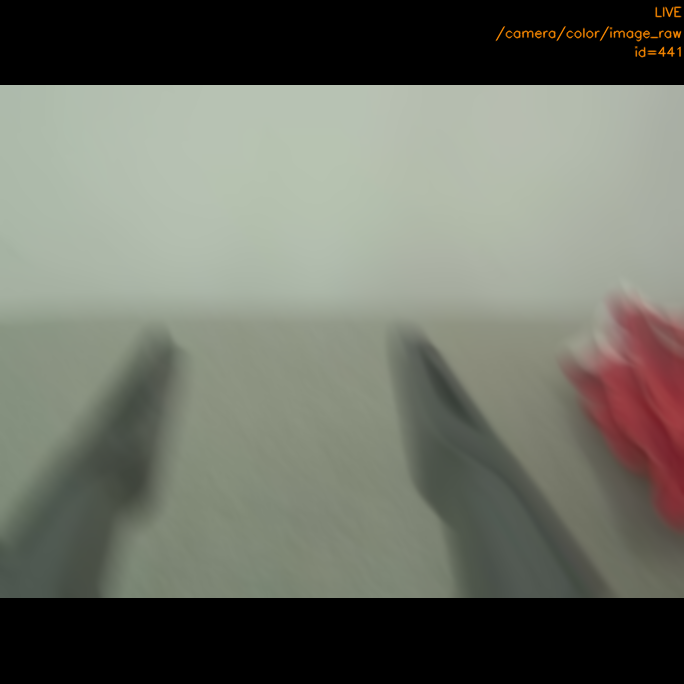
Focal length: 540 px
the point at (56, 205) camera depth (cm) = 58.2
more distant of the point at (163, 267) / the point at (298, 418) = point at (163, 267)
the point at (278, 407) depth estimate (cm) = 34.2
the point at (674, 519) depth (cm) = 24.6
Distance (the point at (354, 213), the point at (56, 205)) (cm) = 34.7
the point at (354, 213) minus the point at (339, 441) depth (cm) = 32.1
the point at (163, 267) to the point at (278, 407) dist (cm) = 36.2
